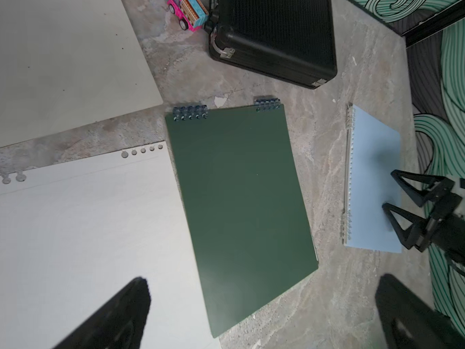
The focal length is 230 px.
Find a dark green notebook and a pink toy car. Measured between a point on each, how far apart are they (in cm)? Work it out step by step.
Dark green notebook: at (231, 148), depth ≈ 32.7 cm
Pink toy car: at (186, 7), depth ≈ 29.2 cm
Gap in the image plane ≈ 17.7 cm
Depth gap = 32.7 - 29.2 = 3.5 cm
Total distance = √(gap in the image plane² + depth gap²) = √(17.7² + 3.5²) = 18.0 cm
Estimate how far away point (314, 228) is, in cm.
38.5
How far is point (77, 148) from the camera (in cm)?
23.7
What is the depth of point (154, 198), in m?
0.27
